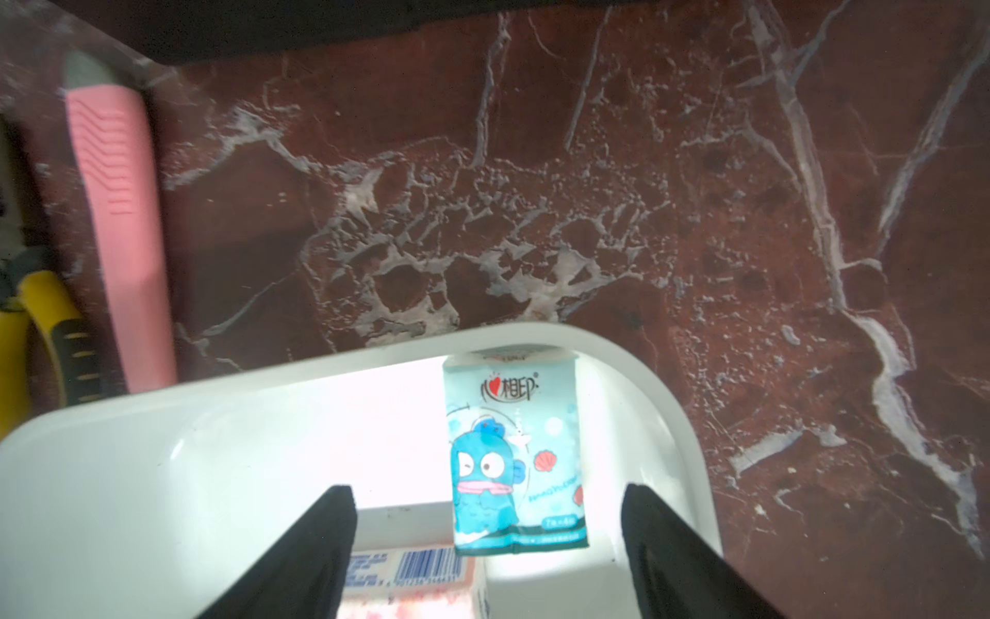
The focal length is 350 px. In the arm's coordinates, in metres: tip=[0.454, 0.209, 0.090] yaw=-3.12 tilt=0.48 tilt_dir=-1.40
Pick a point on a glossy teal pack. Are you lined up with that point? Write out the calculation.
Glossy teal pack: at (514, 460)
Where the gripper would land: (496, 446)
Offset right in the image ≈ 0.007 m
Offset up in the image ≈ -0.005 m
Image right, in the arm's axes = (cos(yaw), sin(yaw)) = (cos(-3.12), sin(-3.12)) = (-1.000, -0.022)
Image up, in the arm's axes = (-sin(yaw), cos(yaw)) = (0.022, -1.000)
Move = offset right × image right + offset up × image up = 0.007 × (-1.000, -0.022) + (-0.005) × (0.022, -1.000) = (-0.007, 0.005) m
New position = tip + move = (0.454, 0.209) + (-0.007, 0.005) = (0.447, 0.214) m
Length of the move = √((-0.007)² + 0.005²) = 0.009 m
Lined up (within 0.02 m)? 0.009 < 0.02, so yes
